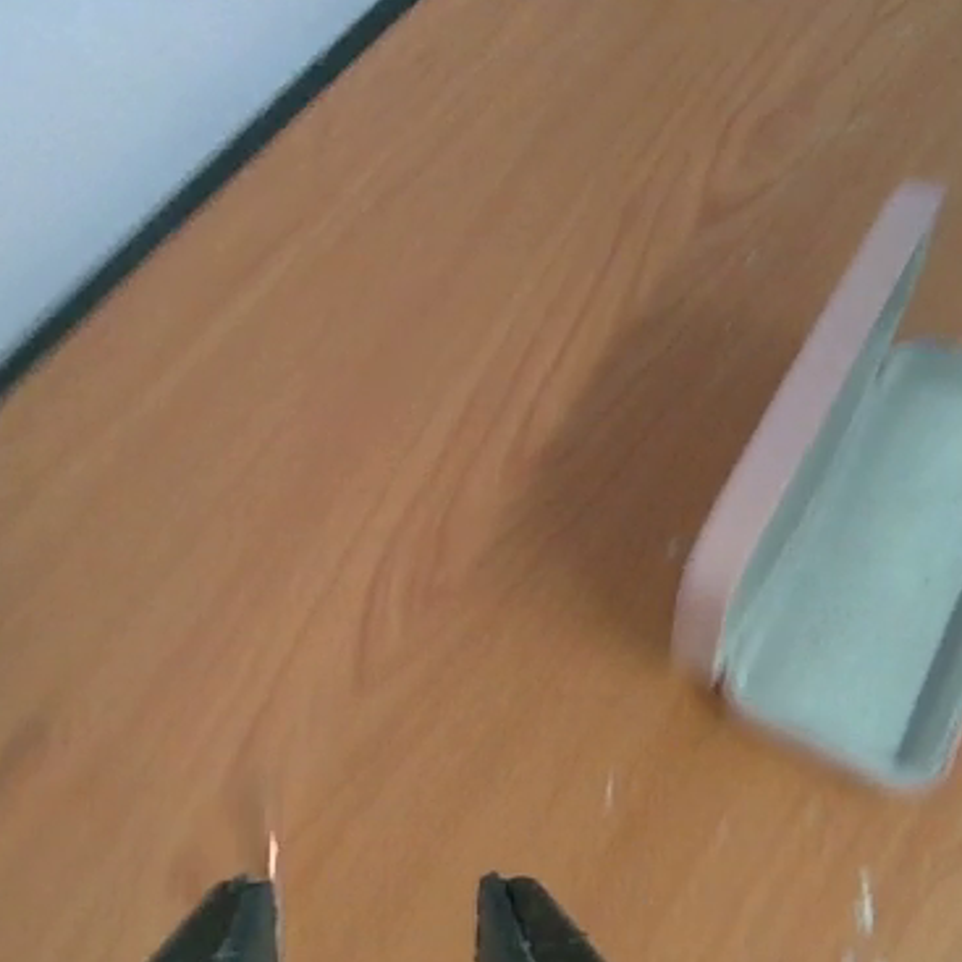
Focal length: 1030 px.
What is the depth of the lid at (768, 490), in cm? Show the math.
Physical size ≈ 16.8 cm
Edges: (681, 661), (927, 183)
Apparent size = √((927 − 681)² + (661 − 183)²) = 538 px
Distance = focal length × physical size / apparent size = 1030 × 16.8 / 538 = 32.2 cm
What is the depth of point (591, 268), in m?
0.42
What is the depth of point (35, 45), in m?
0.39
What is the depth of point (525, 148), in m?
0.46
